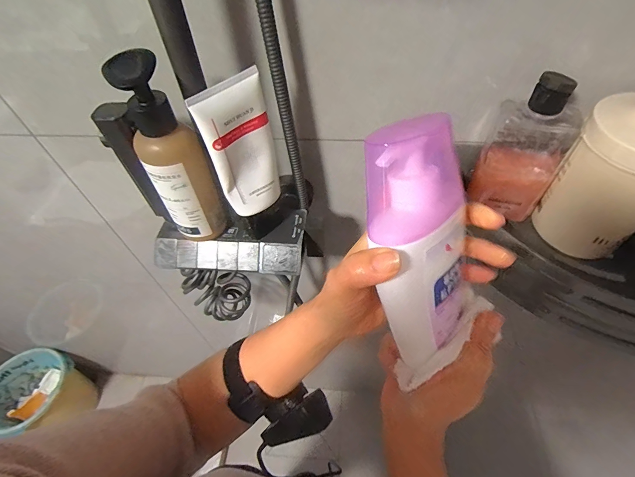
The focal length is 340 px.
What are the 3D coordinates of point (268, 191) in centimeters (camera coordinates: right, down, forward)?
(-5.3, -5.2, 37.9)

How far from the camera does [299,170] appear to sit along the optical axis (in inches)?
16.21

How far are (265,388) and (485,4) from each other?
38.4 centimetres

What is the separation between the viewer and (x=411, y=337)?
9.00 inches

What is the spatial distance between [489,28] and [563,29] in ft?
0.209

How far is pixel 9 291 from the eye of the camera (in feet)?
3.858

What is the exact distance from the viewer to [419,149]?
0.189 metres

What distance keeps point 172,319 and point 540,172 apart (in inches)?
53.73

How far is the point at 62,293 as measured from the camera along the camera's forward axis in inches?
51.07

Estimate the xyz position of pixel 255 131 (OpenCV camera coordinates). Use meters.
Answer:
(-0.060, -0.106, 0.334)

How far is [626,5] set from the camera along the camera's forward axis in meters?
0.277

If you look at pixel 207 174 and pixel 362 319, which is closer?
pixel 362 319

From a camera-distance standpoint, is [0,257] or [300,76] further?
[0,257]

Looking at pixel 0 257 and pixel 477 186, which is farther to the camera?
pixel 0 257

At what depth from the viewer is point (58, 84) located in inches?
22.58

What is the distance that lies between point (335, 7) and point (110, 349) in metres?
1.423

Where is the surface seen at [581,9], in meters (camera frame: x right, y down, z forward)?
(0.227, -0.197, 0.282)

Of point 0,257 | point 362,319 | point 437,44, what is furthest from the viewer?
point 0,257

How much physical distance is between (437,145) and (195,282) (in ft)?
1.582

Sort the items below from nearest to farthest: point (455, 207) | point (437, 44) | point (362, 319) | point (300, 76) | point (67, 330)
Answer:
1. point (455, 207)
2. point (362, 319)
3. point (437, 44)
4. point (300, 76)
5. point (67, 330)

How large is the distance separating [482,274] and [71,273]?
145.5 cm

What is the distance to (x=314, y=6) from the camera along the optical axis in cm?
29.8

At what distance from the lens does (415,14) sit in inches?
11.80
